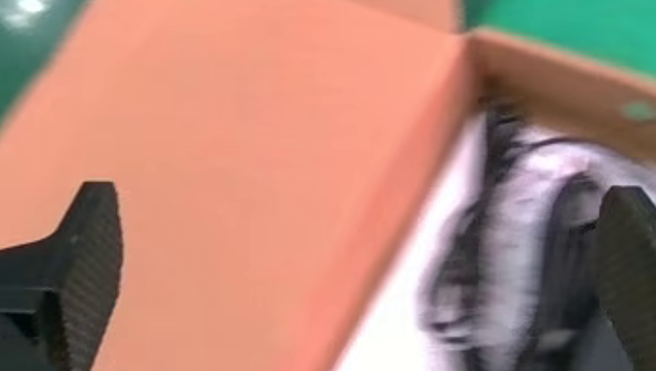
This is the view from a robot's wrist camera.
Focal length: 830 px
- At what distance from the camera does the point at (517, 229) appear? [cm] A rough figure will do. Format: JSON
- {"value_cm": 41}
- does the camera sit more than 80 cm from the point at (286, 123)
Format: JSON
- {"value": false}
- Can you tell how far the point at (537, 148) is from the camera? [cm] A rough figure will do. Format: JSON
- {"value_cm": 42}
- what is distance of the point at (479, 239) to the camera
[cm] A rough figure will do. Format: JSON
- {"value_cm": 41}
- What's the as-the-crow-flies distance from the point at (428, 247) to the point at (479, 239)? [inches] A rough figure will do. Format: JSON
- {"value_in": 1}
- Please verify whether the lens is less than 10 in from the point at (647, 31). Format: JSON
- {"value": false}
